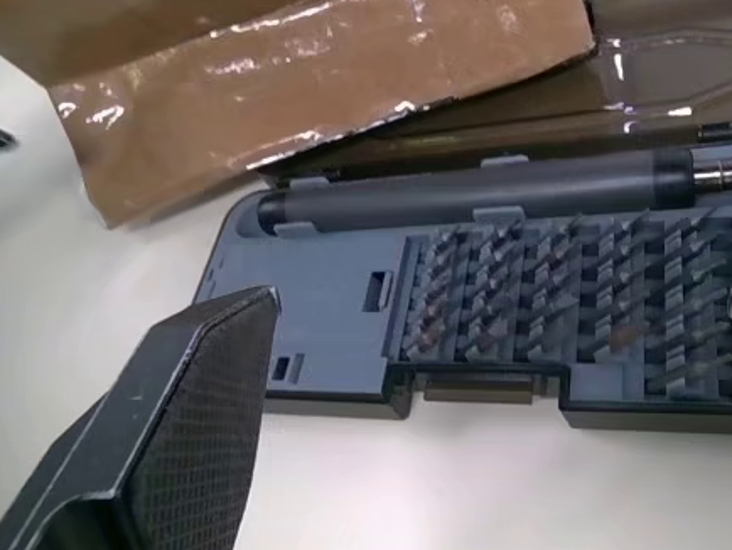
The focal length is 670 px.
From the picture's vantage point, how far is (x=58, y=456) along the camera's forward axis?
0.06 meters

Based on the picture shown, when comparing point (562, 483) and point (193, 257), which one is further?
point (193, 257)

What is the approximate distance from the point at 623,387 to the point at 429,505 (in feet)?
0.19

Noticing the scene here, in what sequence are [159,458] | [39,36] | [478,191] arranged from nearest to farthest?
[159,458] < [478,191] < [39,36]

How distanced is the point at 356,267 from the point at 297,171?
5.8cm

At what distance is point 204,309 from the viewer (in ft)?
0.28

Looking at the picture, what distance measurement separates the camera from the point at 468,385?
0.18 m

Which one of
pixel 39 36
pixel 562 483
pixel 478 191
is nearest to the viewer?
pixel 562 483

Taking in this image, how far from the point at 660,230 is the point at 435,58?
4.24 inches

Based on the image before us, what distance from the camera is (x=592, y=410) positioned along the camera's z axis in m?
0.16

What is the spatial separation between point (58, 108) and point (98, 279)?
0.07 meters

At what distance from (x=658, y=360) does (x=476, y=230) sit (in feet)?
0.21

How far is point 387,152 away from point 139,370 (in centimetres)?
17.8

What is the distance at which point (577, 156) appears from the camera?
0.693 ft

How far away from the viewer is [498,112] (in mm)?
231

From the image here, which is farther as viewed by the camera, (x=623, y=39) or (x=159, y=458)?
(x=623, y=39)

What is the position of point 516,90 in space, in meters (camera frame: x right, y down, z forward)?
(0.054, -0.066, 0.233)

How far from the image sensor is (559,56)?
0.752 ft

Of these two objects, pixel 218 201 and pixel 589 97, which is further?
pixel 218 201

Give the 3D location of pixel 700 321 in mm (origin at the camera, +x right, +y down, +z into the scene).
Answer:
(82, 11, 157)

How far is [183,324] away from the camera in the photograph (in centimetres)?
8.0

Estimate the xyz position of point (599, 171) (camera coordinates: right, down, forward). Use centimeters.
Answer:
(6.9, -3.1, 19.2)

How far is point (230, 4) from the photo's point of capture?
0.25 meters
